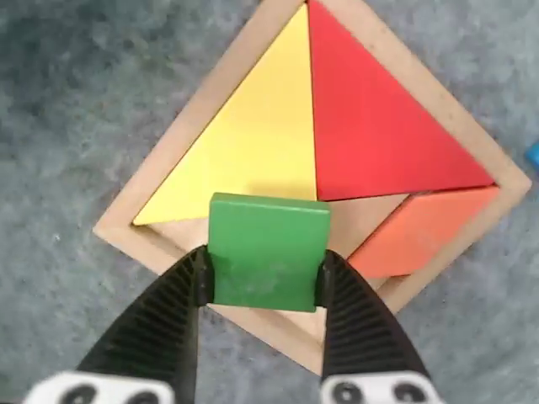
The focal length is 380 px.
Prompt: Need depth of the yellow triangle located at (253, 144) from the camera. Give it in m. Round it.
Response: Around 0.15 meters.

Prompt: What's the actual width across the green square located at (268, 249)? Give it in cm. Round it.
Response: 4 centimeters wide.

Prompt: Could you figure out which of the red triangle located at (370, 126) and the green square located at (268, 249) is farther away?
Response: The red triangle lies farther out.

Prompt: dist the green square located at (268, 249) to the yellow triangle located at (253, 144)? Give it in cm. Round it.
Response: About 4 centimeters apart.

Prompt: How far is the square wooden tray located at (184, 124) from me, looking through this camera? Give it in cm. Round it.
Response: It's roughly 14 centimeters from the lens.

